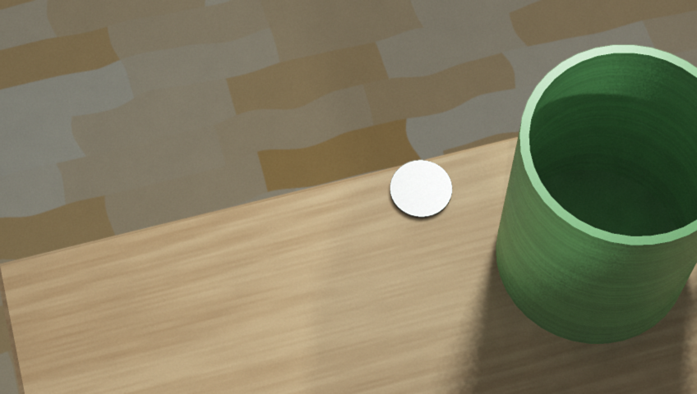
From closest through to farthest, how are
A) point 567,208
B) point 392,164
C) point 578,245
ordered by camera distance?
point 578,245 → point 567,208 → point 392,164

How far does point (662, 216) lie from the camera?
61.2 centimetres

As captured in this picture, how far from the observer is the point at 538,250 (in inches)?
21.48

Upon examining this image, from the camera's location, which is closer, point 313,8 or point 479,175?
point 479,175

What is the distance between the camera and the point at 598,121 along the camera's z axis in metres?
0.582

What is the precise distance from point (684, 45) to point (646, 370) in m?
1.120

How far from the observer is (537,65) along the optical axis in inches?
65.06

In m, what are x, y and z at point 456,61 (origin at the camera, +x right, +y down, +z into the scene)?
(0.112, -0.142, 1.655)

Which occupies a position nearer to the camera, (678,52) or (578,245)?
(578,245)

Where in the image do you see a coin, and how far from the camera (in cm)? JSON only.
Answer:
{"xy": [421, 189], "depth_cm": 62.0}

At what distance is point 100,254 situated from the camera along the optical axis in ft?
2.004

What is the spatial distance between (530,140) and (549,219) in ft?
0.158

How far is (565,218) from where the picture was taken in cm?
51.1

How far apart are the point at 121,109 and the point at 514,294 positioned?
1.086 meters

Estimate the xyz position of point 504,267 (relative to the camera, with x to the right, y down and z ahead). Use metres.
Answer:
(0.058, 0.026, 0.594)

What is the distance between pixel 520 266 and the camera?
0.572m

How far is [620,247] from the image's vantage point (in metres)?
0.511

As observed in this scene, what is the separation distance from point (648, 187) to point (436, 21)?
1.076 m
